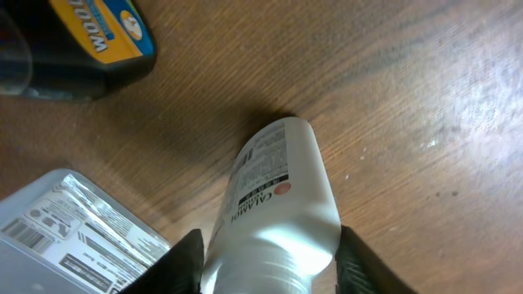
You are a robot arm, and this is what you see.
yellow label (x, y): (90,37)
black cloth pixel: Not in frame
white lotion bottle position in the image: (281,196)
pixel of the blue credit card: Not in view
